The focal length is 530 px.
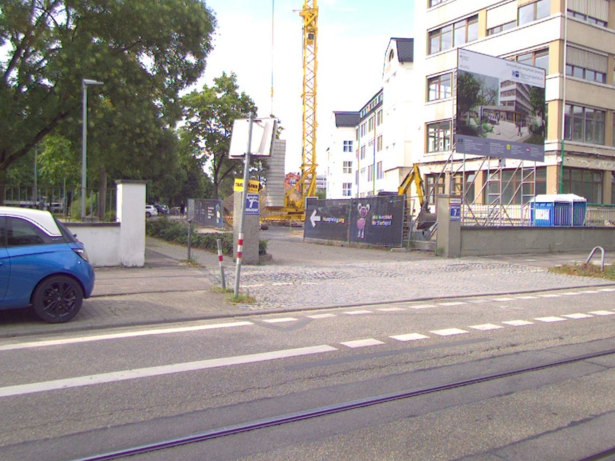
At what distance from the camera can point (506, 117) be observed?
20.2 m

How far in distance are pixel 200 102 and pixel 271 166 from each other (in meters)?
9.45

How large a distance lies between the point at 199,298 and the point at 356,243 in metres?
13.2

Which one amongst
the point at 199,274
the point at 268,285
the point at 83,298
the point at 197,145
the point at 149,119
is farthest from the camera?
the point at 197,145

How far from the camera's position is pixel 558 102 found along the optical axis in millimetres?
36525

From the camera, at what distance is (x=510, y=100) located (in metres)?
20.3

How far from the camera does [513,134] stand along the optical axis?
20.5 meters

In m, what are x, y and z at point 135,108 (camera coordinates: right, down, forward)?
(-5.80, -3.96, 17.39)

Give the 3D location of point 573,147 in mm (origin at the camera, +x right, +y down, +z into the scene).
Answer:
(18130, -5503, 37715)

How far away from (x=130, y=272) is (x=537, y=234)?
15796 mm

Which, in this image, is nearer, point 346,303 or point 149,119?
point 346,303

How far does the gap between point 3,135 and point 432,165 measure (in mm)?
35133

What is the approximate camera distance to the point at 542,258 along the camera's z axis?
17461mm

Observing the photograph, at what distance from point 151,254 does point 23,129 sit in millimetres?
7092

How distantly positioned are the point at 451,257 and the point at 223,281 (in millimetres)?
8590

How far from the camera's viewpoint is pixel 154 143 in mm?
19703

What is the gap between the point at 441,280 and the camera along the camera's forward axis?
1246cm

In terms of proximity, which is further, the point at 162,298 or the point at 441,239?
the point at 441,239

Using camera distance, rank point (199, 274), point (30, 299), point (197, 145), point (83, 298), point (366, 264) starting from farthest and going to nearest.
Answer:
point (197, 145), point (366, 264), point (199, 274), point (83, 298), point (30, 299)

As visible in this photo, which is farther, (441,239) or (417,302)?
(441,239)

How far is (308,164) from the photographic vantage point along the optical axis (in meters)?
42.0

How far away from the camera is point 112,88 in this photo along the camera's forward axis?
16261 millimetres

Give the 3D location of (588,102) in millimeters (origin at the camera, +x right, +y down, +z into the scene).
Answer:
(19586, -8671, 38549)
